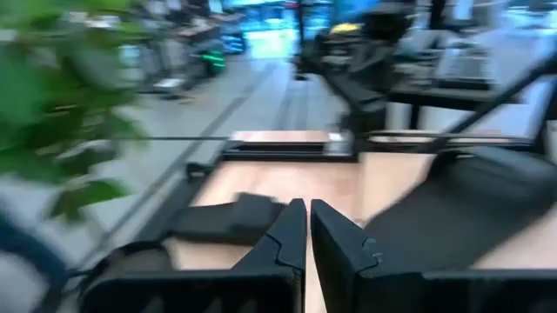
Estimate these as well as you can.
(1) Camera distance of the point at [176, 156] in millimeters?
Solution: 2635 mm
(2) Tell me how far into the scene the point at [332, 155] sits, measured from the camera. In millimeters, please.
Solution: 696 mm
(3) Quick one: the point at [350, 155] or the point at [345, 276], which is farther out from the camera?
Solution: the point at [350, 155]
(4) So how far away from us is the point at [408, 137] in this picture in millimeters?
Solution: 736 mm
